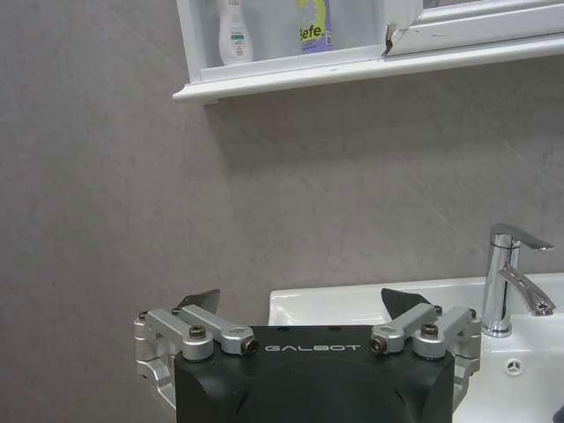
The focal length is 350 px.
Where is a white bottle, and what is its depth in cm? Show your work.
Position in the image: (235, 46)
Endpoints: (219, 32), (247, 30)
Span in the image = √((247 − 219)² + (32 − 30)²) = 28 px
Actual span ≈ 4.1 cm
Depth = focal length × actual span / span in the image = 350 × 4.1 / 28 = 51.2 cm
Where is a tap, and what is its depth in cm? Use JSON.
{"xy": [506, 237], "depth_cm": 51.8}
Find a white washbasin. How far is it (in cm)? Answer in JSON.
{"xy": [523, 392], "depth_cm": 54.1}
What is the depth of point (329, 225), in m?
0.641
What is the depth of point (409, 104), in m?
0.569
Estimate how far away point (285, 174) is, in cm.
62.4
